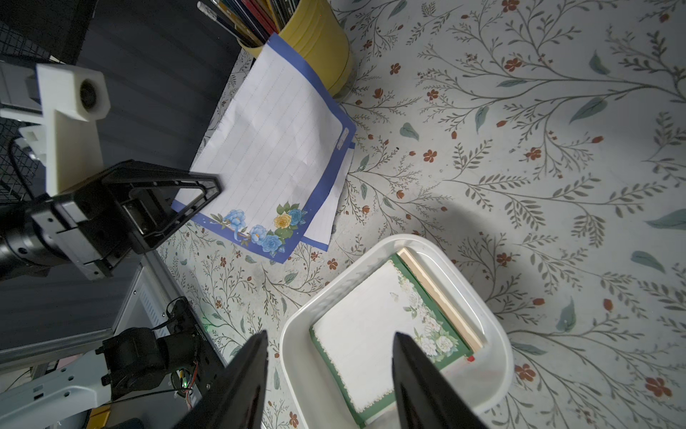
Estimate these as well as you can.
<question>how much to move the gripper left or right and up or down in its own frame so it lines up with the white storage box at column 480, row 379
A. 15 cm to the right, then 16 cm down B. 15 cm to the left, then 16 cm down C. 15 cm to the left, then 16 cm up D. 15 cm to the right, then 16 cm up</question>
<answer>A</answer>
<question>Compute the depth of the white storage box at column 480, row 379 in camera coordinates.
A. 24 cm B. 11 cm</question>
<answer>A</answer>
